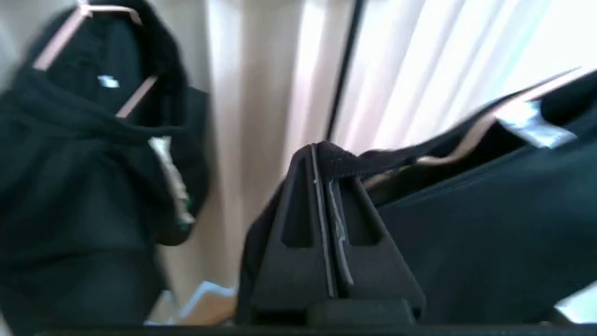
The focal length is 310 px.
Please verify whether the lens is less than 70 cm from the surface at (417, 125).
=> No
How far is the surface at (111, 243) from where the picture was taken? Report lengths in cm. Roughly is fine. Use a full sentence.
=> The range from the camera to the surface at (111, 243) is 32 cm.
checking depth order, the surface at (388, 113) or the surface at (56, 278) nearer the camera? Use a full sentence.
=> Depth-wise, of the surface at (388, 113) and the surface at (56, 278), the nearer is the surface at (56, 278).
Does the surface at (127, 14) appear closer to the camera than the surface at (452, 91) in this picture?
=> Yes
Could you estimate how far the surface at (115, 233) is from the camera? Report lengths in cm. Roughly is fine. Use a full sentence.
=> Judging by eye, the surface at (115, 233) is 32 cm from the camera.
